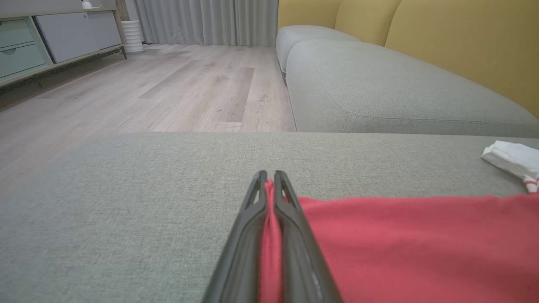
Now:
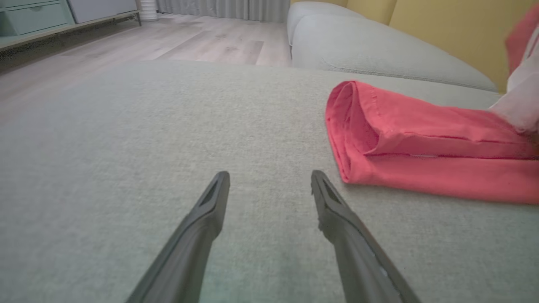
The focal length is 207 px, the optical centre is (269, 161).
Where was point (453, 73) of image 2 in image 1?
[493, 110]
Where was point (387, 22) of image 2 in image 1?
[383, 43]
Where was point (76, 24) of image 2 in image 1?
[54, 64]
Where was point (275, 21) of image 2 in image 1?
[263, 45]
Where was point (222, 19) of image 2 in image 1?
[210, 46]
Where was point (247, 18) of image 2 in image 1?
[235, 44]
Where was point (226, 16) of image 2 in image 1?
[214, 43]
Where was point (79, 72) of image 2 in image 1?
[56, 118]
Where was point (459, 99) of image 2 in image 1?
out of view
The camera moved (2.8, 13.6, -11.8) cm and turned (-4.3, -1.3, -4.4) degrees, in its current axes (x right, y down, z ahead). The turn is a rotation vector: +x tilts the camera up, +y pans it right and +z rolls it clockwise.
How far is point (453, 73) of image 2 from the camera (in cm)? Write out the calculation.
Match in image 1: (493, 110)
Lens distortion: too large to triangulate
Depth by eye ≈ 55.4 cm
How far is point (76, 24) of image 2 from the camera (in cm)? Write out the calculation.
Match in image 1: (54, 64)
Lens distortion: too large to triangulate
Depth by eye ≈ 152.5 cm
